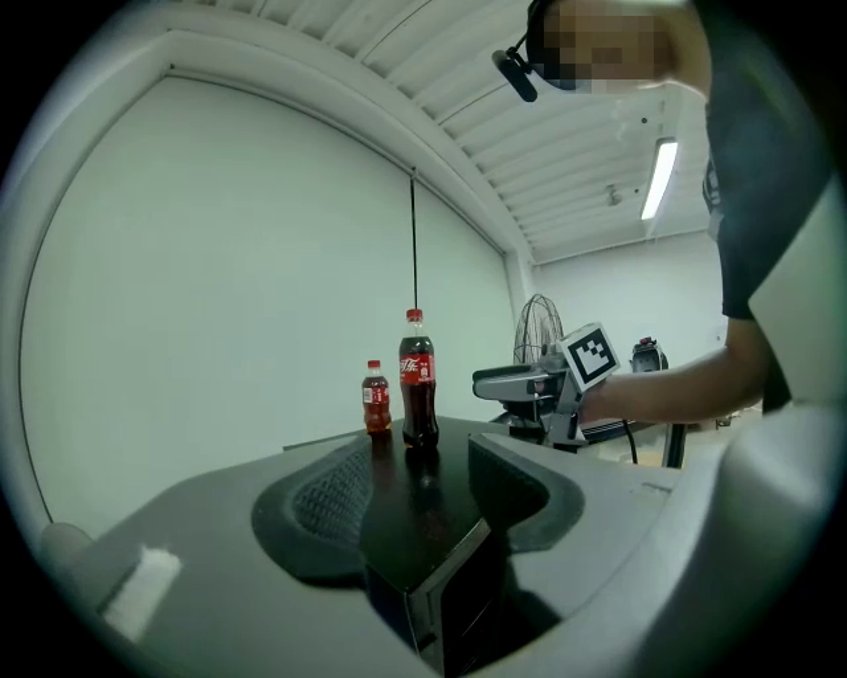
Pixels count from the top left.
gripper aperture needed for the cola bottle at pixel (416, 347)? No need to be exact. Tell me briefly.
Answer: Best guess: 6 cm.
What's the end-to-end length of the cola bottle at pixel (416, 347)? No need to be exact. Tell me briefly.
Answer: close to 23 cm
